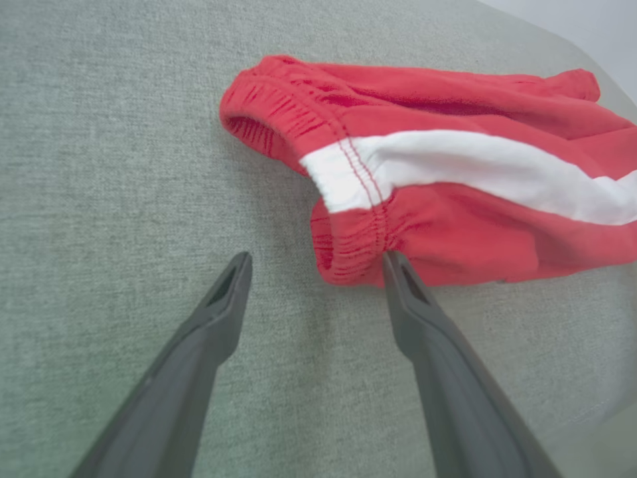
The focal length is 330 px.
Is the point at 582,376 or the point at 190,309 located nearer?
the point at 190,309

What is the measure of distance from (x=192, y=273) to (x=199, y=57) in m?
0.112

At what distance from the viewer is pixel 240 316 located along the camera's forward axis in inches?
3.52

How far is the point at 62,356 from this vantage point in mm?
96

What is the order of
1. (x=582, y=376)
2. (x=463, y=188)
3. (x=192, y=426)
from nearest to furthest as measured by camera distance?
(x=192, y=426) < (x=463, y=188) < (x=582, y=376)

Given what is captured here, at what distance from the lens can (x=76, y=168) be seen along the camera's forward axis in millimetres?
117

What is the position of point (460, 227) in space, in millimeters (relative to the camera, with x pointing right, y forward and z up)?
(56, 127, 4)

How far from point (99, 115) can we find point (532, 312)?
0.795 ft

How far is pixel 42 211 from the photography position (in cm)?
10.8

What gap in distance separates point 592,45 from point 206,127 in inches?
39.37

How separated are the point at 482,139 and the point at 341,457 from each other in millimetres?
130

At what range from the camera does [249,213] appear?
0.449ft

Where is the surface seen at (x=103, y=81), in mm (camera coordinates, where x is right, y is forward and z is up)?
(-92, 136, 68)

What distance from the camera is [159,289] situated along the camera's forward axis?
114 mm

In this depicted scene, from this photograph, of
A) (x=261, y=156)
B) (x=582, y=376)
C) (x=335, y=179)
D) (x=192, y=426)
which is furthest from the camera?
(x=582, y=376)

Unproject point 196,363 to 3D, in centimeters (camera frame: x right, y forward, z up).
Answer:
(-2.7, 6.9, -2.7)

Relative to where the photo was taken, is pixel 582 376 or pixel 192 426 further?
pixel 582 376

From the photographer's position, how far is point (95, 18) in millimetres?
149

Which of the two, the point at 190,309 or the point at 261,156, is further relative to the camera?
the point at 261,156

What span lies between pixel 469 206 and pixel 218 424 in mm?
124

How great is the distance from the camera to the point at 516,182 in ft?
0.433

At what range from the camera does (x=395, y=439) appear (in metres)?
0.127

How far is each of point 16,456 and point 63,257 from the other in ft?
0.199
